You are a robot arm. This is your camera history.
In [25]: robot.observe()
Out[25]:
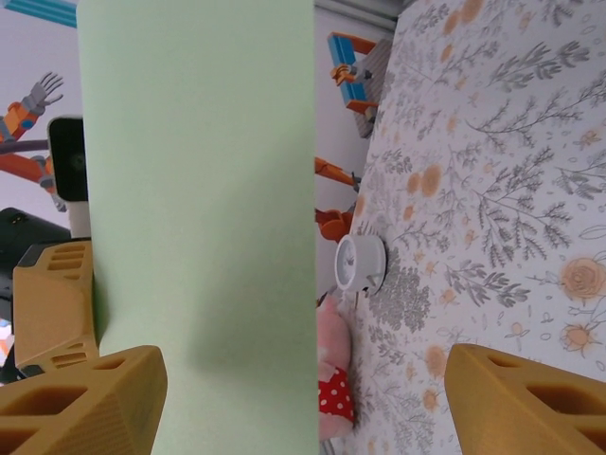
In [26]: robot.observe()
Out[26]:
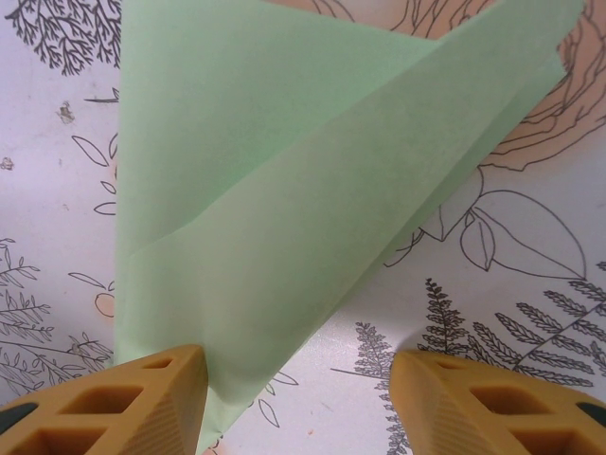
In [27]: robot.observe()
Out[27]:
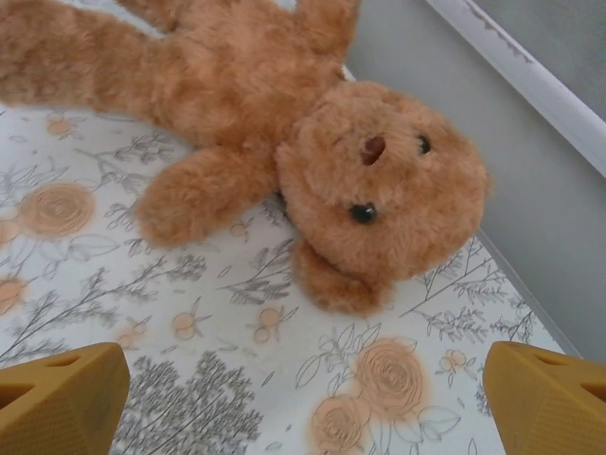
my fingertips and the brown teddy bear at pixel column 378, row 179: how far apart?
Something like 4.4 in.

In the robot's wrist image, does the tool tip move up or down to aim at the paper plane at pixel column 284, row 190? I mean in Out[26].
Move up in the image.

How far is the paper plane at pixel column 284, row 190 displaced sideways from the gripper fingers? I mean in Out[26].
It comes to 0.2 in left.

